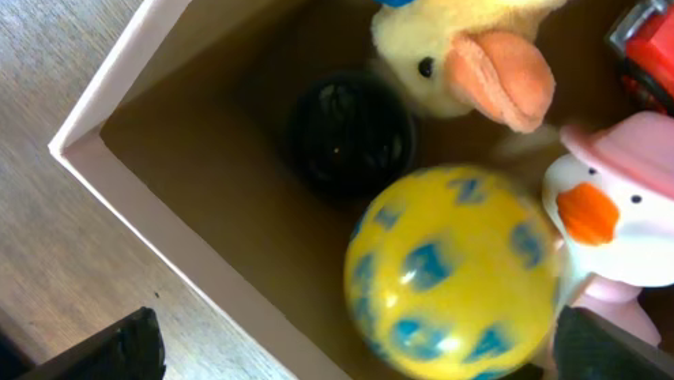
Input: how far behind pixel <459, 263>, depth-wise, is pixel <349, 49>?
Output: About 5.8 cm.
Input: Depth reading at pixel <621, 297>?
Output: About 14.2 cm.
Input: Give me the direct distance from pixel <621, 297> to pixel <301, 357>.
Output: About 10.6 cm.
